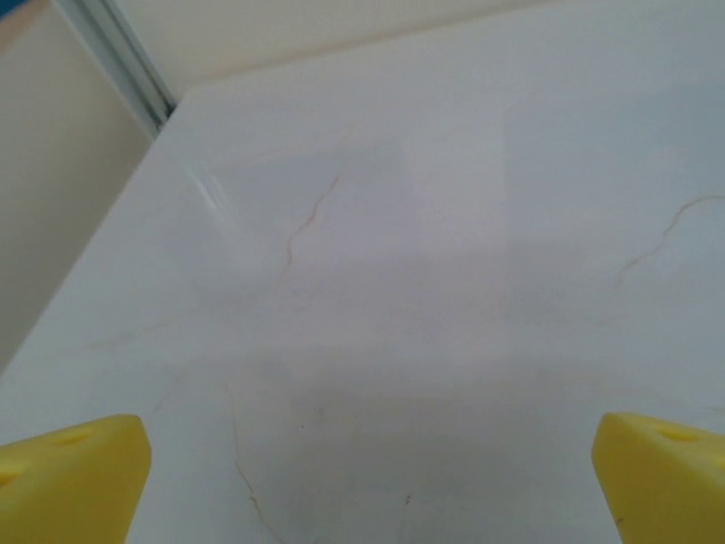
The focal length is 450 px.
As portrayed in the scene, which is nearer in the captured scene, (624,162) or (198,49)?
(624,162)

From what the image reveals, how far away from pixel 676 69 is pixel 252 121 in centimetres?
33.8

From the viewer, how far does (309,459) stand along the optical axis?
0.191m

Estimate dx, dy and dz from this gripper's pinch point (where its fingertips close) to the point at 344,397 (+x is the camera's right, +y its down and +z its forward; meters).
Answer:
(-0.010, 0.023, 0.112)

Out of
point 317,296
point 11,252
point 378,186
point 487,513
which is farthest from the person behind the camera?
point 11,252

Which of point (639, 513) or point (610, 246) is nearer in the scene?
point (639, 513)

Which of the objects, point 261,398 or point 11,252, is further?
point 11,252

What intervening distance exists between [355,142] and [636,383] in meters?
0.251

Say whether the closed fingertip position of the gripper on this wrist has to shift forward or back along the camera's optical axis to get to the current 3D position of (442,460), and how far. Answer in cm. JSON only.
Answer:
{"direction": "forward", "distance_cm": 8.4}

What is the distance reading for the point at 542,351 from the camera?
0.196 meters

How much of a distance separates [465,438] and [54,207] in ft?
1.337

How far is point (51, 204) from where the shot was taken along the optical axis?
1.299 feet

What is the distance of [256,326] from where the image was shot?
0.814ft

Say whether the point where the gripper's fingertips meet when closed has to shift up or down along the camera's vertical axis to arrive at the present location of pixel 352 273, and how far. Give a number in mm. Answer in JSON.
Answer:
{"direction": "up", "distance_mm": 33}

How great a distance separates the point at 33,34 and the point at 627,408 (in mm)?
531

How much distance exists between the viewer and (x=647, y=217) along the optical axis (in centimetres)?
22.9

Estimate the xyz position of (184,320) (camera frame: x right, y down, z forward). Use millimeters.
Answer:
(-107, 29, 266)

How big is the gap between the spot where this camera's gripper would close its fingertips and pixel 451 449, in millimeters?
99

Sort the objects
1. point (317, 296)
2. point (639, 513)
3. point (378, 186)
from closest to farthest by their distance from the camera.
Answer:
point (639, 513), point (317, 296), point (378, 186)

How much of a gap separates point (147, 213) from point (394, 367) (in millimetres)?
255

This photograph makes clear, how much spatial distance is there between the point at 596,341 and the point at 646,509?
0.126 meters

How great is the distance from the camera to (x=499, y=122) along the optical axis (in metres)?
0.314

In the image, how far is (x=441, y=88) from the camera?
0.364 meters

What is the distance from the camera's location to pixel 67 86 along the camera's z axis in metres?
0.427

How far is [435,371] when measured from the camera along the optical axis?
8.00 inches

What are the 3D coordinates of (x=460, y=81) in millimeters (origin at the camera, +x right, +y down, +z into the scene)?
(80, -156, 364)

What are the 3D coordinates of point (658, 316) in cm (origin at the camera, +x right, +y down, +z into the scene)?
(12.9, 2.0, 19.3)
